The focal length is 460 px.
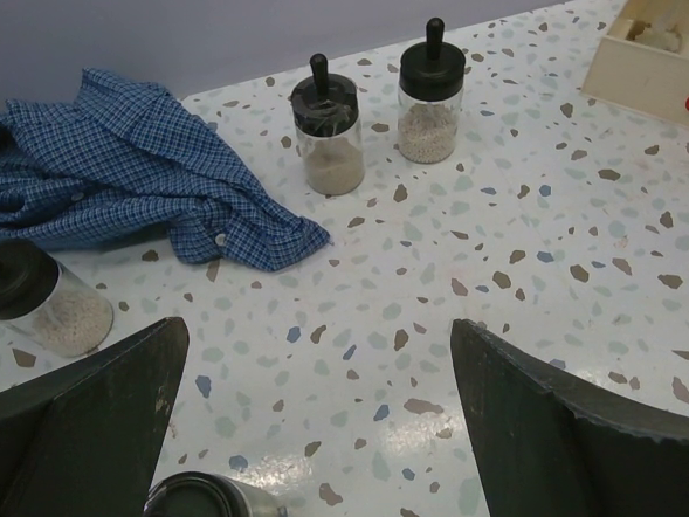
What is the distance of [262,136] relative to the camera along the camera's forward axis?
1.807ft

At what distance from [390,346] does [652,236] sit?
27.3cm

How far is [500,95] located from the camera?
1.802ft

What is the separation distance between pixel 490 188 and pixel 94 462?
45.2 cm

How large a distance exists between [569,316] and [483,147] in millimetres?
210

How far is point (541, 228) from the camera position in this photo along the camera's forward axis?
44.7cm

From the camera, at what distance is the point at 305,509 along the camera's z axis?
33.9 centimetres

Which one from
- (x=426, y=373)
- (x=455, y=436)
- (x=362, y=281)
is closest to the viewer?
(x=455, y=436)

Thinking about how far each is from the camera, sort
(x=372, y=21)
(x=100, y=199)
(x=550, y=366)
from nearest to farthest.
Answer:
(x=550, y=366) → (x=100, y=199) → (x=372, y=21)

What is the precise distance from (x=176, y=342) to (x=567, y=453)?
10.7 cm

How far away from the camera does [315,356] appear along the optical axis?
1.316 feet

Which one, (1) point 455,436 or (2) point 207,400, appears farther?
(2) point 207,400

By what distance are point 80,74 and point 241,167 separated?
28.5cm

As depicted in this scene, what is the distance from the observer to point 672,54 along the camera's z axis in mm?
449

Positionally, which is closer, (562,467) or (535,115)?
(562,467)

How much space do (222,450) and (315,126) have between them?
0.287 metres

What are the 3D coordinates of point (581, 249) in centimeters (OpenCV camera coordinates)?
(22.5, -0.8, 43.1)

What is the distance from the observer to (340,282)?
436 millimetres

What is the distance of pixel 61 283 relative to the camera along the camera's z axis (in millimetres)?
374

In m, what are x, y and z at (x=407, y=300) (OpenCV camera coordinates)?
(0.058, 0.038, 0.420)

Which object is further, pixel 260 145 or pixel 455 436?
pixel 260 145

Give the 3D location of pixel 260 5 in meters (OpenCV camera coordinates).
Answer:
(-0.103, -0.311, 0.552)

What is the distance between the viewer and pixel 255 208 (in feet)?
1.417
